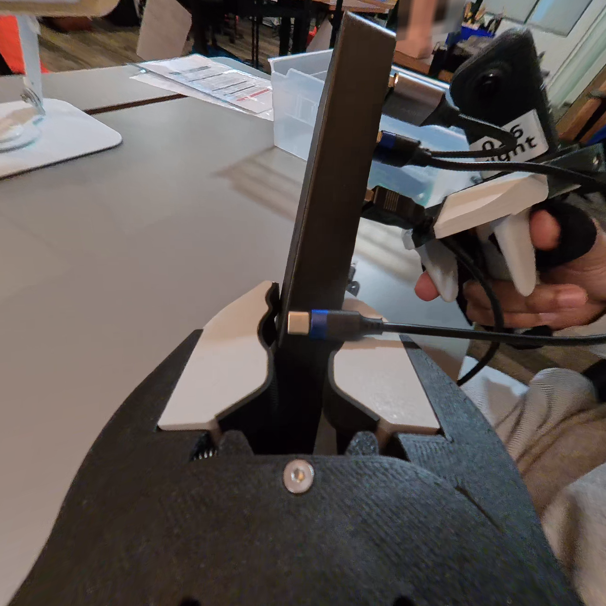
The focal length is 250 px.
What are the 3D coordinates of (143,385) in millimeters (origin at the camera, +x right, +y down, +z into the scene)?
(-46, 24, 73)

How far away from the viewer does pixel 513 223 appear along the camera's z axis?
0.114 meters

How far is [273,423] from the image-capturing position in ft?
0.316

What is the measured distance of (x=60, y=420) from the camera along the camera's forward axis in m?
0.154

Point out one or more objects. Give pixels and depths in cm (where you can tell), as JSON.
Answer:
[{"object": "grey table", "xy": [131, 229], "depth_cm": 25.6}, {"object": "clear plastic bin", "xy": [294, 108]}, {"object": "black USB hub", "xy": [341, 164], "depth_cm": 9.1}, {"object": "loose blue-ringed plug", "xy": [325, 323], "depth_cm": 8.6}]

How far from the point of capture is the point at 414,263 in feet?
0.974

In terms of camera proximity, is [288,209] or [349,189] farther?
[288,209]

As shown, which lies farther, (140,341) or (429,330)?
(140,341)

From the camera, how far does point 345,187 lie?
0.303 feet

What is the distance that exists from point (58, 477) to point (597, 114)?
269.3 centimetres

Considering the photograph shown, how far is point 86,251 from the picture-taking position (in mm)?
230

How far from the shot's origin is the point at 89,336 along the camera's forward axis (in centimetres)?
18.6

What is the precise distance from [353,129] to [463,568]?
0.115 m

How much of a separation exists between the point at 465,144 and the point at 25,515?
446 millimetres

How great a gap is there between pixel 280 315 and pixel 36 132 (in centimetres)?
43.6

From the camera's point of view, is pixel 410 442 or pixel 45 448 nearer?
pixel 410 442

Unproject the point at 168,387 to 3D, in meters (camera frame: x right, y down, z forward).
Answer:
(-0.038, 0.024, 0.072)

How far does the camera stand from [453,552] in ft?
0.134
